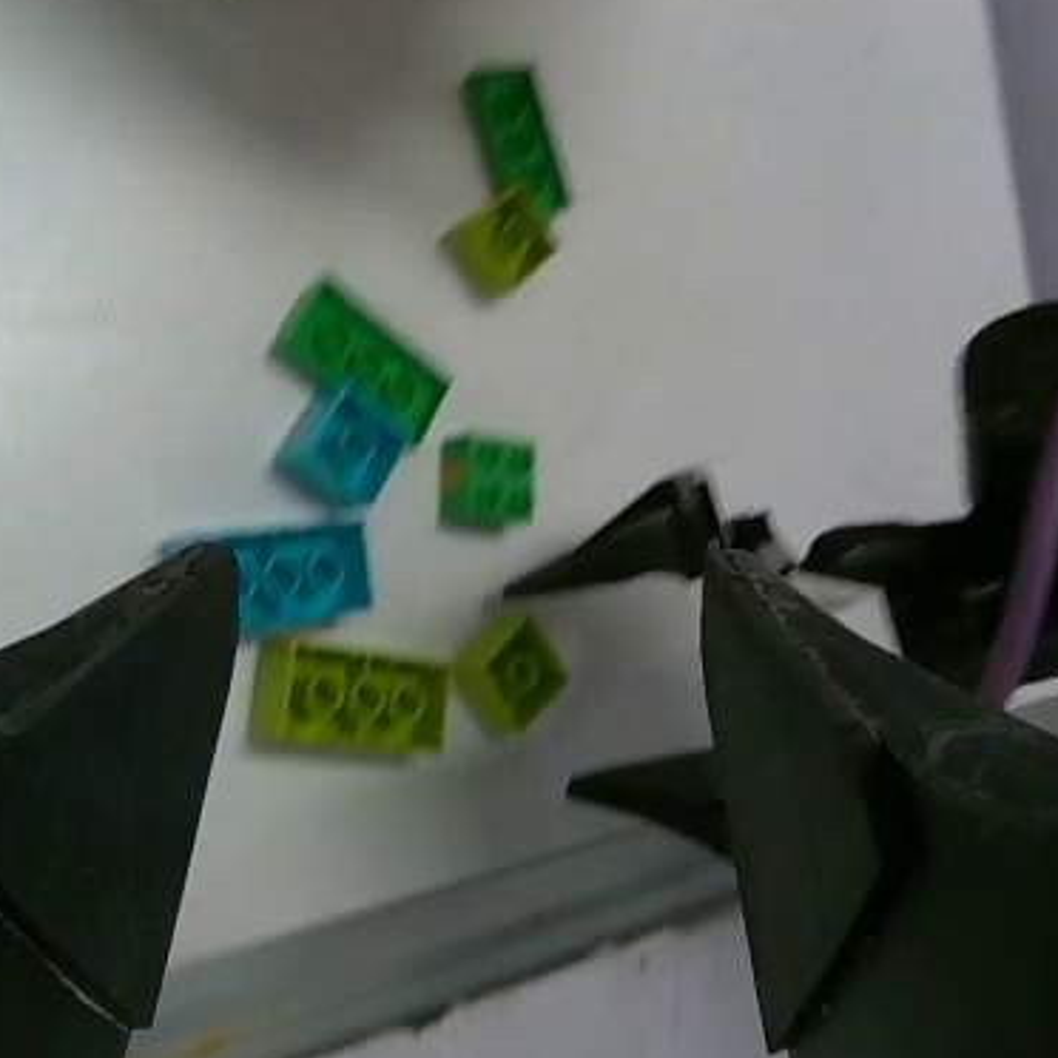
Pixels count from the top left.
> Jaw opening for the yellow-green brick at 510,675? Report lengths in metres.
roughly 0.039m
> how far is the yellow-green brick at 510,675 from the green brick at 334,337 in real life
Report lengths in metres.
About 0.138m.
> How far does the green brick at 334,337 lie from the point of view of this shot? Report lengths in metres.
Looks like 0.397m.
